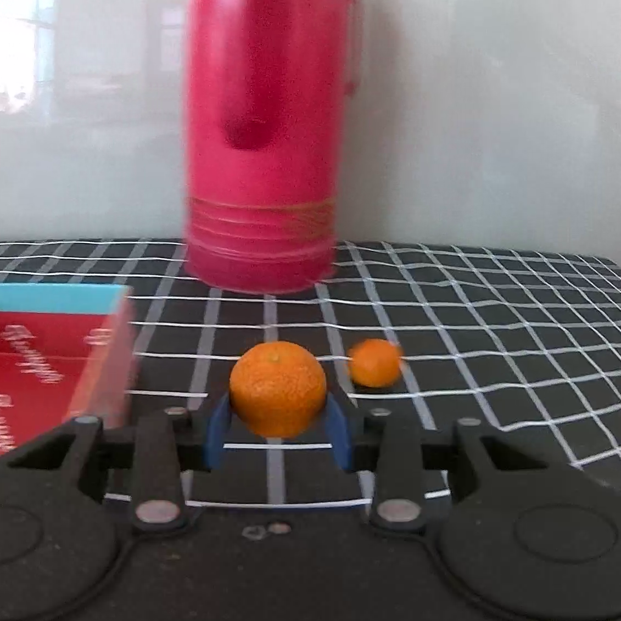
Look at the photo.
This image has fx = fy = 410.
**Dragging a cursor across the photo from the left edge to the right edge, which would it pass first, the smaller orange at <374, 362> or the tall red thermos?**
The tall red thermos.

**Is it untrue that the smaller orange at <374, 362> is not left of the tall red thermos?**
No.

